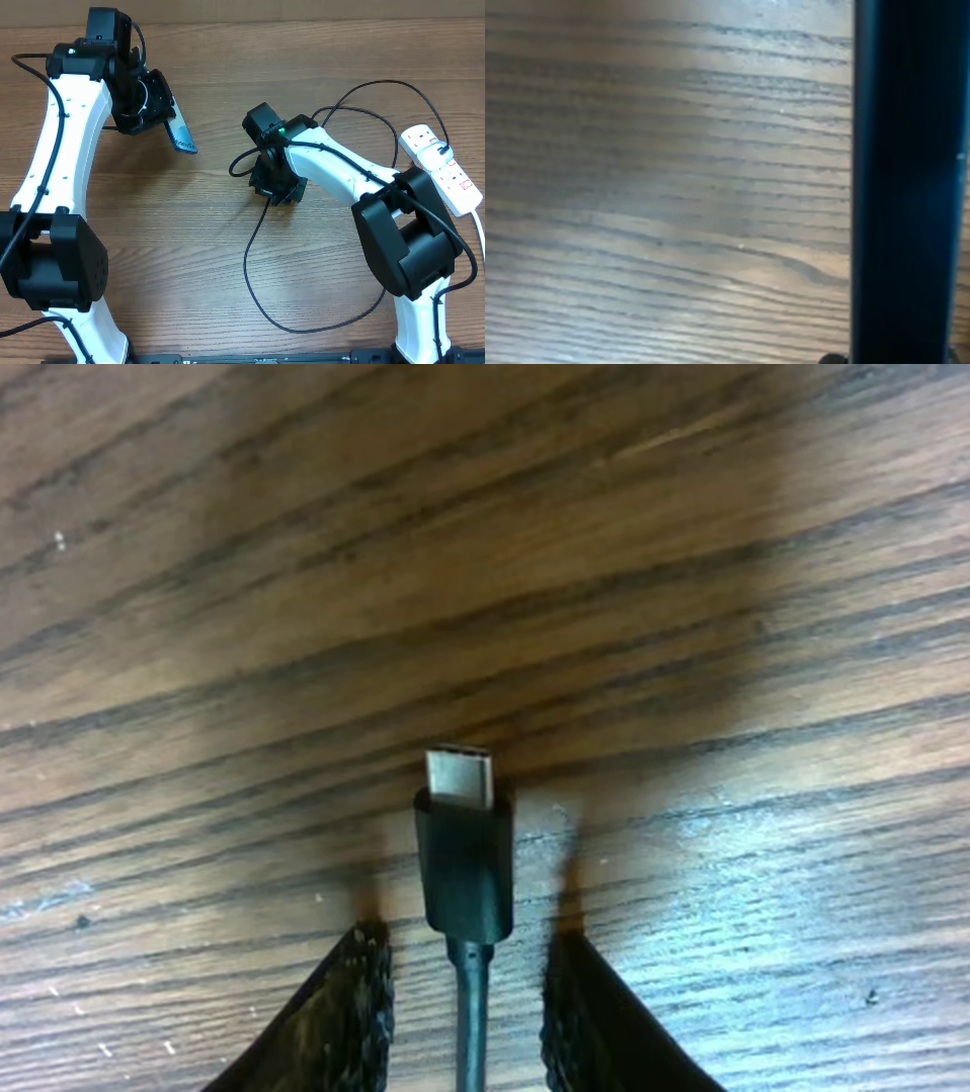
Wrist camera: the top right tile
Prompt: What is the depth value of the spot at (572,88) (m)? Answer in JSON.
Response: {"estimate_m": 0.230}

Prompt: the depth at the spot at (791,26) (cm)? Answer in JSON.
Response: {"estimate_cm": 23.5}

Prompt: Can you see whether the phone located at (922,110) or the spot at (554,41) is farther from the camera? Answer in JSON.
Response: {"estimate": "spot at (554,41)"}

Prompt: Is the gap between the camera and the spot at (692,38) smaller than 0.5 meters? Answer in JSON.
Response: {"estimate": true}

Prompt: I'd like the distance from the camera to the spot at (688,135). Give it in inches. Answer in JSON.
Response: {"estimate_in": 9.5}

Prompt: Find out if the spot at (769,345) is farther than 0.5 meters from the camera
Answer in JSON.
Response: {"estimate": false}

